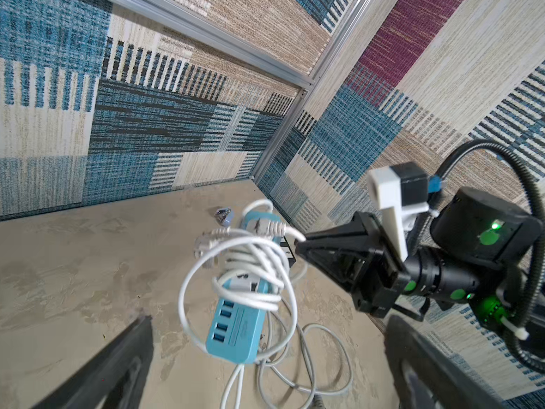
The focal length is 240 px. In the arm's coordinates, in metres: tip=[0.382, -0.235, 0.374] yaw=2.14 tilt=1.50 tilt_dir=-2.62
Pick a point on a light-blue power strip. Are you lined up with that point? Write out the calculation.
Light-blue power strip: at (233, 340)
Where the gripper would land if lowered straight down: below the picture
Offset right in the picture ~ 0.036 m
Offset up in the picture ~ 0.066 m
Picture right, in the arm's axes = (cos(yaw), sin(yaw)) = (cos(2.14), sin(2.14)) = (-0.539, 0.842)
Picture up, in the arm's axes = (-sin(yaw), cos(yaw)) = (-0.842, -0.539)
Move = offset right * picture right + offset up * picture up = 0.036 * (-0.539, 0.842) + 0.066 * (-0.842, -0.539) = (-0.075, -0.005) m
New position = tip + move = (0.382, -0.235) + (-0.075, -0.005) = (0.307, -0.240) m
Distance to move = sqrt((-0.075)**2 + (-0.005)**2) = 0.075 m
Lined up (within 0.02 m)? 0.075 >= 0.02, so no
